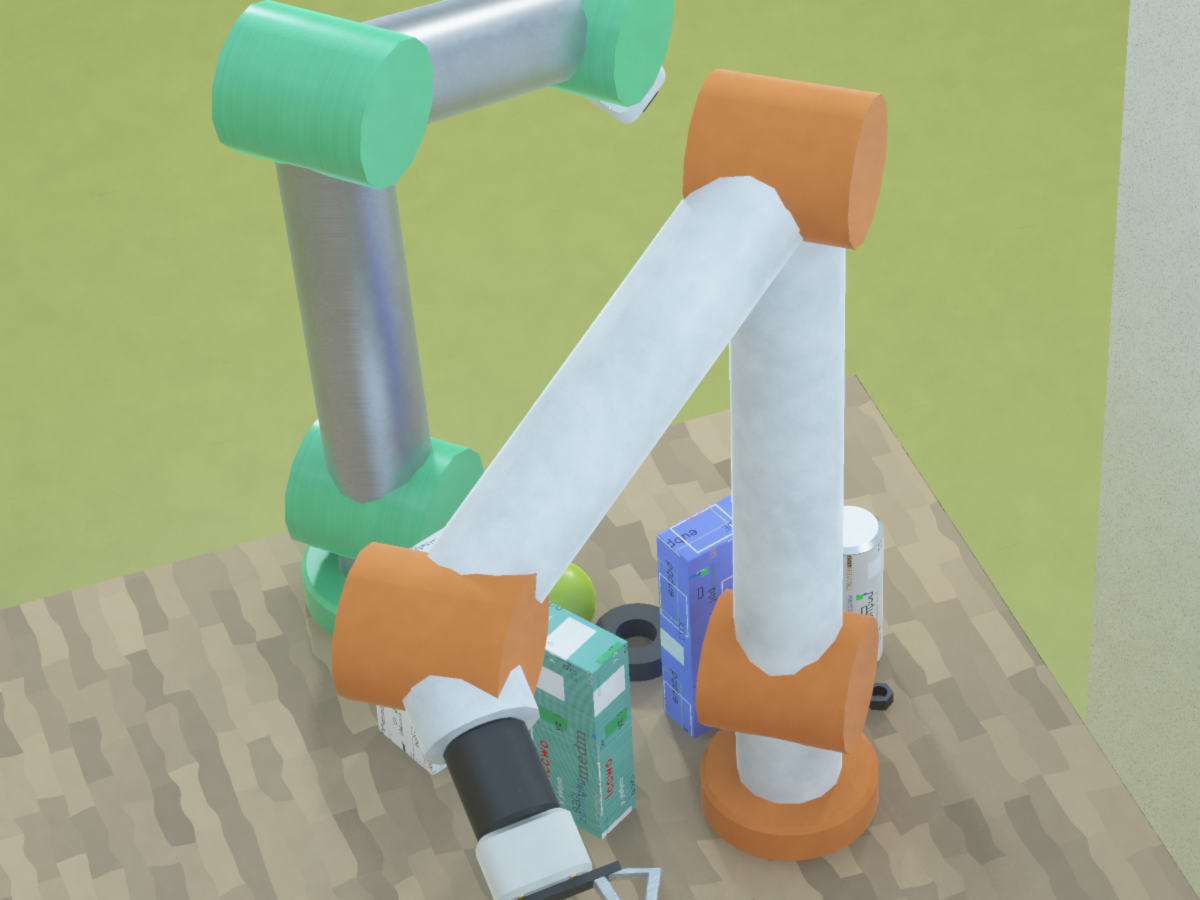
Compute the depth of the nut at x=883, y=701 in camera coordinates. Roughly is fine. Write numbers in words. two hundred ninety-one centimetres
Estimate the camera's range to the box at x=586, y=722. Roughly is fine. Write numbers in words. two hundred seventy-six centimetres
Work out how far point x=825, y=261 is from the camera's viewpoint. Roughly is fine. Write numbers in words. two hundred forty-nine centimetres
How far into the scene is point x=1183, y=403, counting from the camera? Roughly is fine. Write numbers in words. three hundred nineteen centimetres
